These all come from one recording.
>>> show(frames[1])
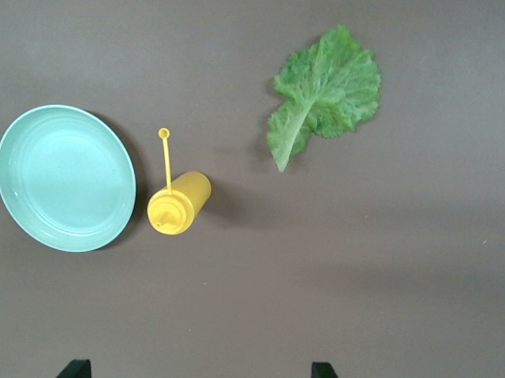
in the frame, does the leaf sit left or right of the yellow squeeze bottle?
right
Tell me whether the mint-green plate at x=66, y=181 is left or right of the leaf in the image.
left
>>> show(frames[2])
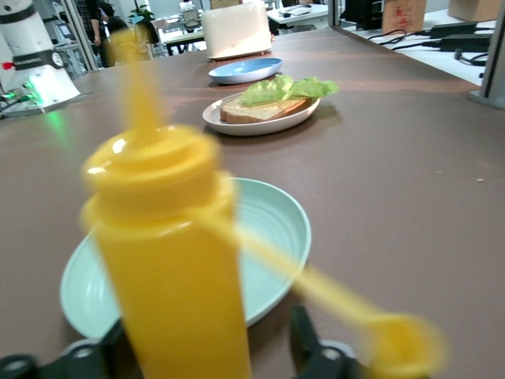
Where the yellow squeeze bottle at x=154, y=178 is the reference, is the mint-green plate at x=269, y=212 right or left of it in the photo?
right
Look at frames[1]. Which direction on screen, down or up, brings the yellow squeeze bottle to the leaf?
up
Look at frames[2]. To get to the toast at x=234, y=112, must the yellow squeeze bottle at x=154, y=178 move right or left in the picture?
right
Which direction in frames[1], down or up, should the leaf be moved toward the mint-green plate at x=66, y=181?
down
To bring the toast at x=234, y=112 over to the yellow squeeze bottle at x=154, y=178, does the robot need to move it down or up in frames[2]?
down
